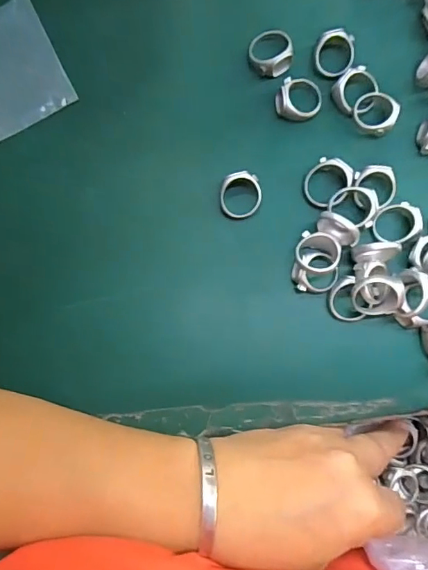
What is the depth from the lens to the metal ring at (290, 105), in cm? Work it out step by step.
Opposite edges: (274, 99), (322, 99)
Actual size across the view ≈ 2.7 cm
Apparent size = 322 - 274 = 48 px
Focal length ≈ 450 px
Depth = focal length · actual size / apparent size = 450 · 2.7 / 48 = 25.3 cm
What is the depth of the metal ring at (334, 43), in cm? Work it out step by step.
Opposite edges: (334, 28), (334, 79)
Actual size across the view ≈ 2.9 cm
Apparent size = 79 - 28 = 51 px
Depth = focal length · actual size / apparent size = 450 · 2.9 / 51 = 25.6 cm
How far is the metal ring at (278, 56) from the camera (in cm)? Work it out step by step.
Opposite edges: (270, 30), (270, 78)
Actual size across the view ≈ 2.9 cm
Apparent size = 78 - 30 = 48 px
Depth = focal length · actual size / apparent size = 450 · 2.9 / 48 = 27.2 cm
